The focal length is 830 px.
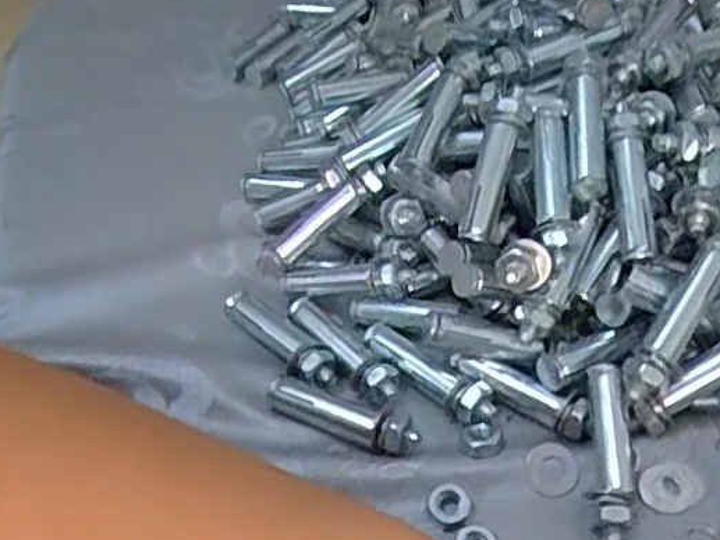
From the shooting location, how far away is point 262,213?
350 millimetres

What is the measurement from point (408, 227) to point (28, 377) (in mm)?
142

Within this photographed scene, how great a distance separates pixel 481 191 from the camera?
0.286m

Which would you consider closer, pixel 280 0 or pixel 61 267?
pixel 61 267

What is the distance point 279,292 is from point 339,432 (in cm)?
6.7

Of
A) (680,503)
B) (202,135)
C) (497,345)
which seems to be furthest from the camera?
(202,135)

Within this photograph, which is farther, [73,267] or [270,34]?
[270,34]

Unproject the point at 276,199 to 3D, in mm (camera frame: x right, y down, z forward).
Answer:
(-35, -29, 354)

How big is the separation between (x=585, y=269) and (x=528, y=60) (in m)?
0.080

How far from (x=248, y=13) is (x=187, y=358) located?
0.799 feet

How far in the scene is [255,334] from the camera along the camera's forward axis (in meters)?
0.307

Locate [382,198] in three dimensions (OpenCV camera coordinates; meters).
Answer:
(0.008, -0.027, 0.318)

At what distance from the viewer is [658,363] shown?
0.839ft

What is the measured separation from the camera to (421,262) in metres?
0.319

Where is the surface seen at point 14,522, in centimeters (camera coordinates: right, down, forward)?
(-8.6, 6.3, 20.5)

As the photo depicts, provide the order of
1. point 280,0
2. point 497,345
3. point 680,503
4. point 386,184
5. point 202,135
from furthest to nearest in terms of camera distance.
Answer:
point 280,0 > point 202,135 > point 386,184 > point 497,345 > point 680,503

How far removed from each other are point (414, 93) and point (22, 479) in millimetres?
198

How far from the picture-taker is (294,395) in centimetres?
28.4

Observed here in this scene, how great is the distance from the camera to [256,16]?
46.6cm

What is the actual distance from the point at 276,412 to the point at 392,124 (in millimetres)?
121

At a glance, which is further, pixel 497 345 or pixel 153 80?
pixel 153 80

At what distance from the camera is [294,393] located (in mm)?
284

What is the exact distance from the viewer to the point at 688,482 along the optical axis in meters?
0.259
